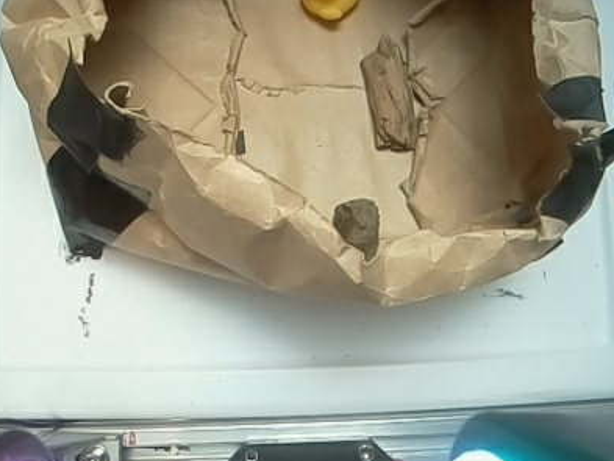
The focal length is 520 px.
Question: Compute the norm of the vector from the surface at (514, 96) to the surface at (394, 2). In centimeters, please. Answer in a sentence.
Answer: The straight-line distance between the surface at (514, 96) and the surface at (394, 2) is 8.9 centimeters.

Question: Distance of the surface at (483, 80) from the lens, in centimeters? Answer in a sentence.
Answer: The distance from the camera to the surface at (483, 80) is 31.6 centimeters.

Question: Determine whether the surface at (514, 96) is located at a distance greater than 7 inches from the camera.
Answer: yes

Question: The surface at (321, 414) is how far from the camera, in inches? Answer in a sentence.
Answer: The z-distance from the camera to the surface at (321, 414) is 10.9 inches.

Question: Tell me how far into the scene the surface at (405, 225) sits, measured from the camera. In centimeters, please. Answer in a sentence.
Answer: The camera is separated from the surface at (405, 225) by 29.9 centimeters.

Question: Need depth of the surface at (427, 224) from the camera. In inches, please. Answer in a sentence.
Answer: Relative to the camera, the surface at (427, 224) sits at a depth of 11.8 inches.

